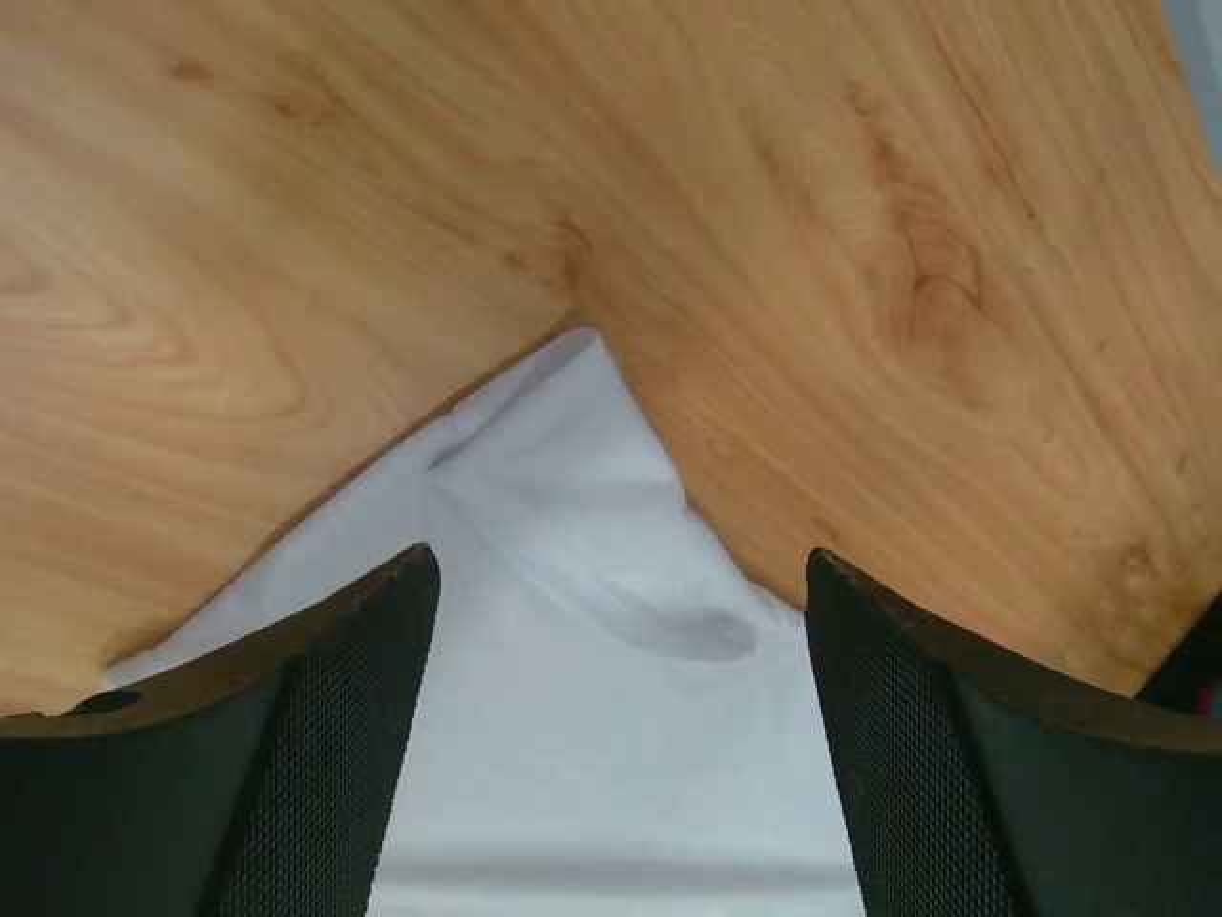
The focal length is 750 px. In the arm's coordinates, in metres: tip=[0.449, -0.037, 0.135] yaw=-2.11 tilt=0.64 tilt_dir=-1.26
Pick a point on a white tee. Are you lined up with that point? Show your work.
White tee: at (575, 763)
Where the gripper would land, going straight down: (463, 403)
Gap right in the picture ~ 0.040 m
Gap up in the picture ~ -0.179 m
Picture right, in the arm's axes = (cos(yaw), sin(yaw)) = (cos(-2.11), sin(-2.11)) = (-0.513, -0.858)
Picture up, in the arm's axes = (-sin(yaw), cos(yaw)) = (0.858, -0.513)
Move = gap right * picture right + gap up * picture up = 0.040 * (-0.513, -0.858) + (-0.179) * (0.858, -0.513) = (-0.174, 0.058) m
Target = tip + move = (0.449, -0.037) + (-0.174, 0.058) = (0.275, 0.021) m
Length of the move = sqrt((-0.174)**2 + 0.058**2) = 0.183 m
Lined up (within 0.02 m)? 0.183 >= 0.02, so no
